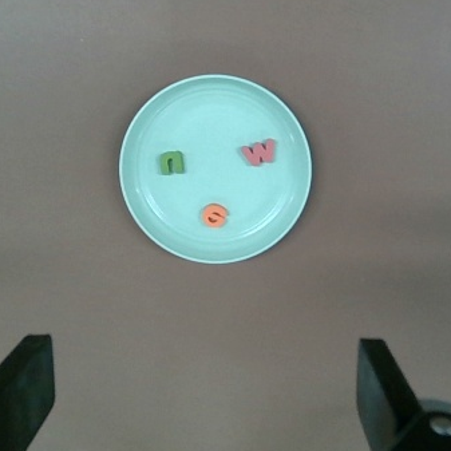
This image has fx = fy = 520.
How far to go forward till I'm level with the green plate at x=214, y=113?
39.0 centimeters
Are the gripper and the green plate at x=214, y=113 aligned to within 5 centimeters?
No
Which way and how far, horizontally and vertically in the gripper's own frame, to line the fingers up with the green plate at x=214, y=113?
1.6 centimeters left and 6.6 centimeters up
